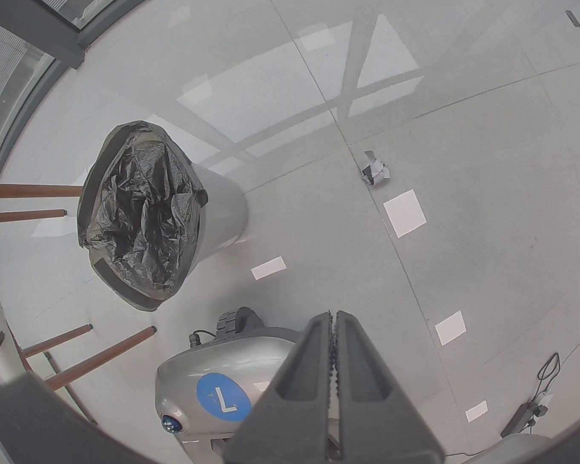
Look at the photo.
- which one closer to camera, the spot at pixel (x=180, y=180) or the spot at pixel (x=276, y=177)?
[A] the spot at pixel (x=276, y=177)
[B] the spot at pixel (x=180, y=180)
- [B] the spot at pixel (x=180, y=180)
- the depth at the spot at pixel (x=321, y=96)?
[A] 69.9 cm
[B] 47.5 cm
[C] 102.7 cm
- [B] 47.5 cm
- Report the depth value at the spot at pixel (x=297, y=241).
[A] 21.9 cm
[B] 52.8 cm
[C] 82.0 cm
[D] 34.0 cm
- [B] 52.8 cm
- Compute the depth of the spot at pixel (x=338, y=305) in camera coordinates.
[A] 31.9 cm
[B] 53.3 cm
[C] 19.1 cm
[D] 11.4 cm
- [B] 53.3 cm
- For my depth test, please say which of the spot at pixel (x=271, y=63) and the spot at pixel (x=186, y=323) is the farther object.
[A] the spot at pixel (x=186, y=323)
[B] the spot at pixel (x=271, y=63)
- [A] the spot at pixel (x=186, y=323)
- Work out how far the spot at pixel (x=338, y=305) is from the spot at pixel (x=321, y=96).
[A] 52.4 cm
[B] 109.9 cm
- [A] 52.4 cm
